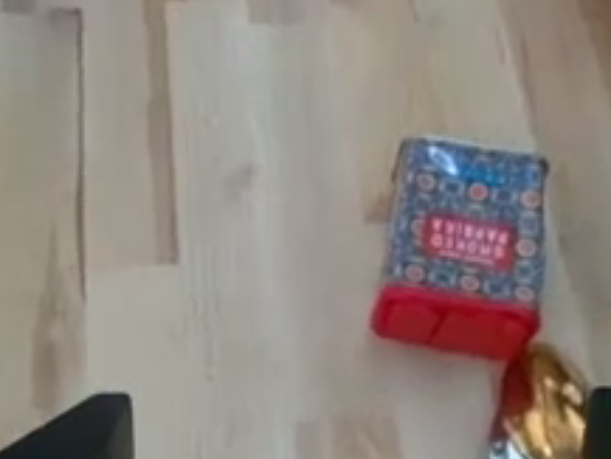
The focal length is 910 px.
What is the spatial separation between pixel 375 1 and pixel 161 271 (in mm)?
193

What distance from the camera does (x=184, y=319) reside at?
15.96 inches

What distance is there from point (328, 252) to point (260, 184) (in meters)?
0.05

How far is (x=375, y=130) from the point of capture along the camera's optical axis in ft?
1.50

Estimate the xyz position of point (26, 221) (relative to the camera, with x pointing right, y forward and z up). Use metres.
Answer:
(-0.131, 0.425, 0.004)

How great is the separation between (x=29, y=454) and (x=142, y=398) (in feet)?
1.02

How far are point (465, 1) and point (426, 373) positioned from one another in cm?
21.3

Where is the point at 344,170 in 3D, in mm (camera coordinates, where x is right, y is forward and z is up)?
(19, 445, 28)

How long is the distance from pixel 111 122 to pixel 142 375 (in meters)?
0.13

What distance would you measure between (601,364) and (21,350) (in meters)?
0.26

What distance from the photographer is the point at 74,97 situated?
18.05 inches

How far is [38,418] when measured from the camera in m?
0.38

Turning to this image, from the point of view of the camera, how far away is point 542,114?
0.47 meters

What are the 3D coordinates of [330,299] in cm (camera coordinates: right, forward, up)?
(1.1, 41.3, -3.2)

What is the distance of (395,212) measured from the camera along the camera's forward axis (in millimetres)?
391

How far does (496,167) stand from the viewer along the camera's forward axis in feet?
1.30

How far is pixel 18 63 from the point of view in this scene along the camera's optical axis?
46.6 centimetres

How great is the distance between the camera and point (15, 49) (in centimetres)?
47.0
